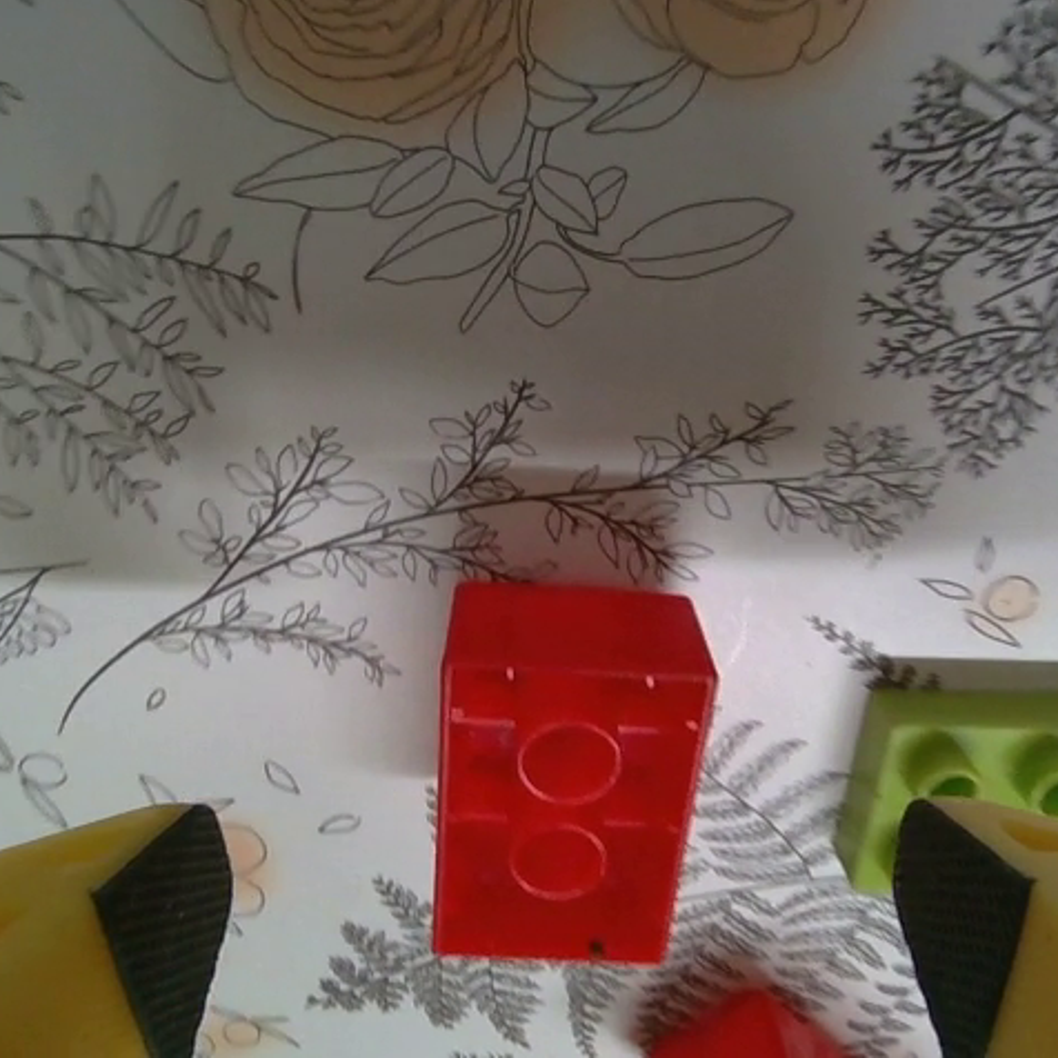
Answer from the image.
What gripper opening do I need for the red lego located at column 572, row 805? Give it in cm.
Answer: 3 cm
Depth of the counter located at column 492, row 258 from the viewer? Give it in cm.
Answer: 10 cm
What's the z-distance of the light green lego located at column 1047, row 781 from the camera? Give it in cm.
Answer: 12 cm
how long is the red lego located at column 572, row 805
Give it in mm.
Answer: 50 mm
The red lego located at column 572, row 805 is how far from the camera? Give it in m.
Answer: 0.11 m
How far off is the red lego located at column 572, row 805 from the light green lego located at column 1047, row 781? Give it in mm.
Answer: 66 mm
